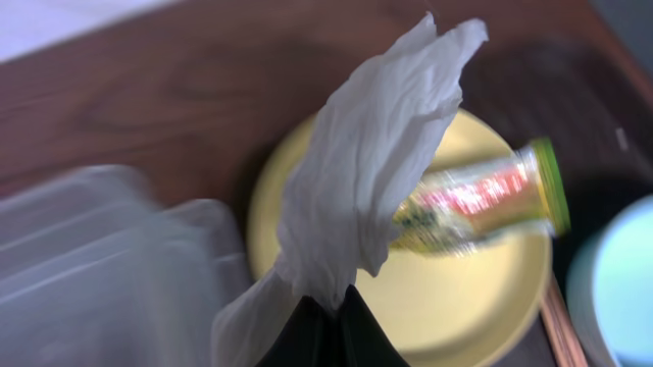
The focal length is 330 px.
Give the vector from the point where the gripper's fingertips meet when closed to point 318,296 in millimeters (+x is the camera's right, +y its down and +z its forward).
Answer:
(-2, -6, -13)

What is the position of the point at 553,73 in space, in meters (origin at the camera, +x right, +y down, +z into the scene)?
(0.175, -0.086, 0.256)

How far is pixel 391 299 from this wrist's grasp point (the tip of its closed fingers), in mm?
135

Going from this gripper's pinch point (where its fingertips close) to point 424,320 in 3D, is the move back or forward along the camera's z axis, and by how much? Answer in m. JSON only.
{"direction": "forward", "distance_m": 0.115}

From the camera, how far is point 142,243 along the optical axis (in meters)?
0.246

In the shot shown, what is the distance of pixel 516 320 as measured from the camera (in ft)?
0.635

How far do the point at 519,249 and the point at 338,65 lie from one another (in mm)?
194

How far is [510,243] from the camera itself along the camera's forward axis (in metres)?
0.215

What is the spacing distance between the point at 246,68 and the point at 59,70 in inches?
7.13

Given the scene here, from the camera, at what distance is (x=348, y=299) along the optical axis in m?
0.080

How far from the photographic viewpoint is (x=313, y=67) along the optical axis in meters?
0.279

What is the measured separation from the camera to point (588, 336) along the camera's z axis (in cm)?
18.3

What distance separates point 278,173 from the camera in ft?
0.747

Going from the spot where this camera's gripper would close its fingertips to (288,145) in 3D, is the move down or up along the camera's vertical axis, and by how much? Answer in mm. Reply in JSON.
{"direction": "up", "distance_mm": 61}

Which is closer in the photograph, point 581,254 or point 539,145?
point 581,254

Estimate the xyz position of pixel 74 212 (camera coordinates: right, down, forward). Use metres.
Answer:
(-0.201, 0.023, 0.260)

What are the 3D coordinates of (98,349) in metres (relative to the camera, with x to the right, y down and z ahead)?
(-0.159, 0.114, 0.226)

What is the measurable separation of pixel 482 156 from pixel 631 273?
0.383ft

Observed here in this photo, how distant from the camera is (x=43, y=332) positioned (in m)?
0.233

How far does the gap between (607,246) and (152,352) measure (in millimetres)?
282

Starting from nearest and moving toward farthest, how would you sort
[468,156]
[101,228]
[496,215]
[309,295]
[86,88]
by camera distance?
1. [309,295]
2. [496,215]
3. [468,156]
4. [101,228]
5. [86,88]

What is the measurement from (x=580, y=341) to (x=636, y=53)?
21.9 cm

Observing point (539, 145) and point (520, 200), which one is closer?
point (520, 200)

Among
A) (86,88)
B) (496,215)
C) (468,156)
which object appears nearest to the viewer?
(496,215)

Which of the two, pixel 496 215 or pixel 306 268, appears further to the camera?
pixel 496 215

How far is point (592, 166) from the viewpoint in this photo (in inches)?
9.14

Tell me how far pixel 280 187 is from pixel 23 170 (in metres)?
0.230
